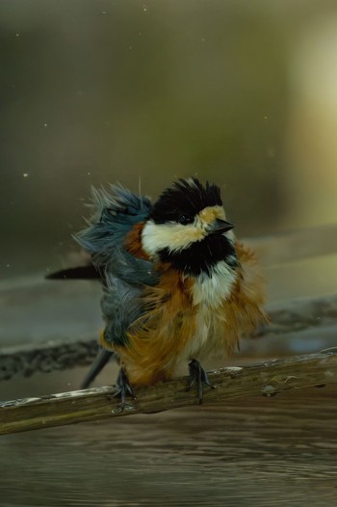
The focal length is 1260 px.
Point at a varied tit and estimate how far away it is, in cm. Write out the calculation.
Position in the image: (169, 282)
Endpoints: (162, 194), (200, 400)
Span in the image = √((200 − 162)² + (400 − 194)²) = 209 px
Physical span ≈ 7.5 cm
Depth = focal length × physical span ÷ span in the image = 1260 × 7.5 ÷ 209 = 45.2 cm
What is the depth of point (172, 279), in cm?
44.8
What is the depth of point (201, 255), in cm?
45.1
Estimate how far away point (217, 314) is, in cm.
44.9
